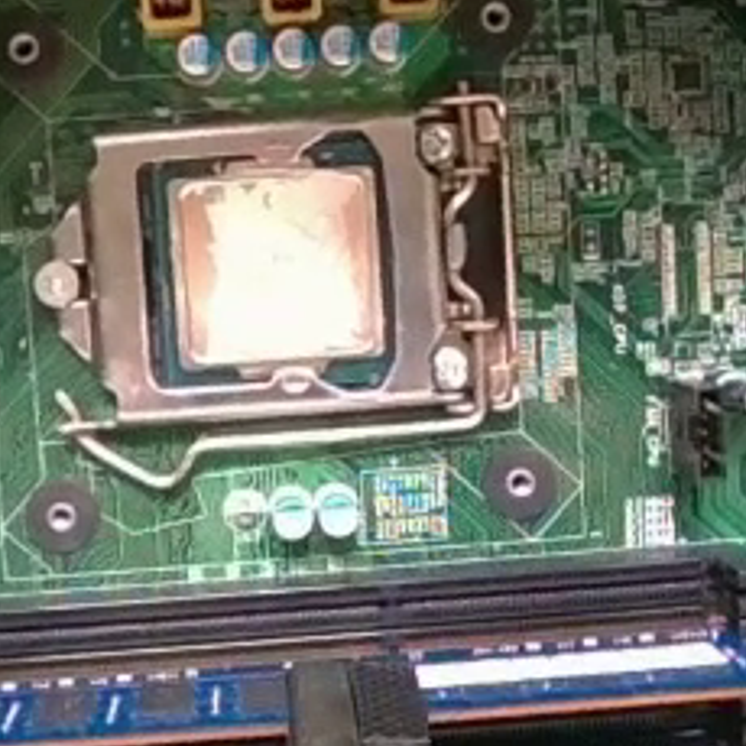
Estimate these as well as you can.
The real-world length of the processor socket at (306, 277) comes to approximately 7.3 cm.
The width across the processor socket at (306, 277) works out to 5.1 cm.
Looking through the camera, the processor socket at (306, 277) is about 20.2 cm away.
